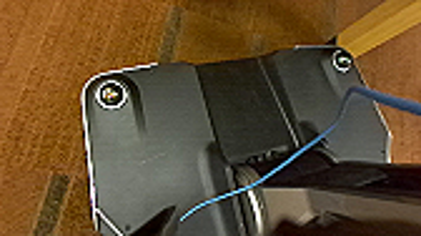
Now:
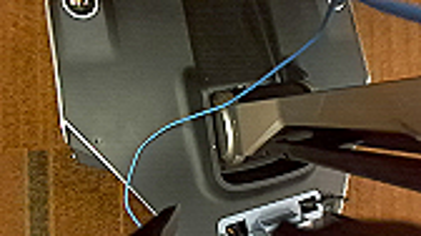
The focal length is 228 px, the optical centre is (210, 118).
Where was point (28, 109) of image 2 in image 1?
[66, 134]
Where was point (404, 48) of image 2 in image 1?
out of view
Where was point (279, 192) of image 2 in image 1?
out of view
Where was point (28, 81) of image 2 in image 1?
[75, 111]
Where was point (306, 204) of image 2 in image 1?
out of view
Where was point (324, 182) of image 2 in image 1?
out of view
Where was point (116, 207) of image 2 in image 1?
out of view
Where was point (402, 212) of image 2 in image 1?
out of view
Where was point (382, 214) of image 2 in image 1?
out of view
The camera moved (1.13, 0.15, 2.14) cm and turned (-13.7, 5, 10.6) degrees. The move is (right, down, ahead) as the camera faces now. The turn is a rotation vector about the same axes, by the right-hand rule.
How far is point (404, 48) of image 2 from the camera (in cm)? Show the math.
Same point in image 1: out of view, so can't triangulate
Depth by eye ≈ 99.8 cm
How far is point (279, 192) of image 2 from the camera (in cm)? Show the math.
Same point in image 1: out of view, so can't triangulate
Depth by eye ≈ 44.9 cm
